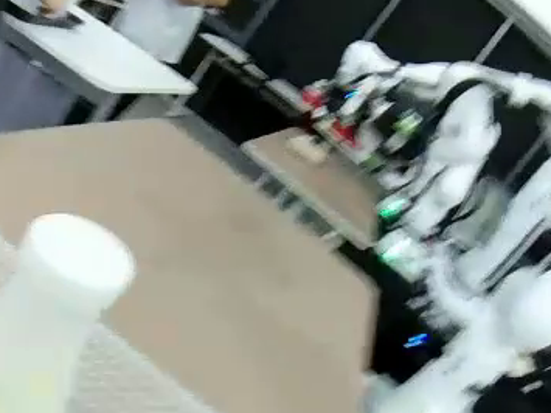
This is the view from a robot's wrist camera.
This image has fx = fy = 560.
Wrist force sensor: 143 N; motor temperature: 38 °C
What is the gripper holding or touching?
Nothing that can be clearly seen.
How far do you reckon the spot at (x=320, y=317) is from the point seen at (x=51, y=311)? I need it in centimetres. Just the number.
65.0
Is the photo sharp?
No, it's blurry.
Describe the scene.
A blurry, tilted view shows a large brown tabletop, with a white rounded object at the lower left. White robot arms with some green and blue lights stand along the right side. Further back are another brown surface, a white table and dark panels.
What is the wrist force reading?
143 N
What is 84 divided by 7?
12
